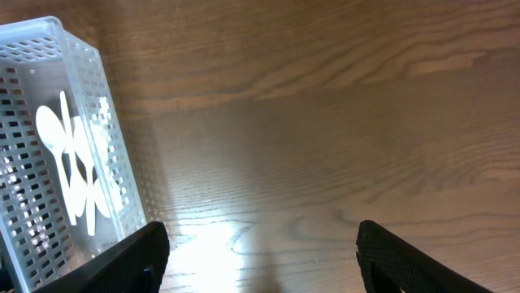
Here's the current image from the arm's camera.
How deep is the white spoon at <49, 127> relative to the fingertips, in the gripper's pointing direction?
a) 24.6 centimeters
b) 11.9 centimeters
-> a
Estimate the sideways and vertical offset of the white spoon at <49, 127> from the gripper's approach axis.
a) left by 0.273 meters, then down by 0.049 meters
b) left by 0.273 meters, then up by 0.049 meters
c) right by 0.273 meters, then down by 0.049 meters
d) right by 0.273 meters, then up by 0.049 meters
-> a
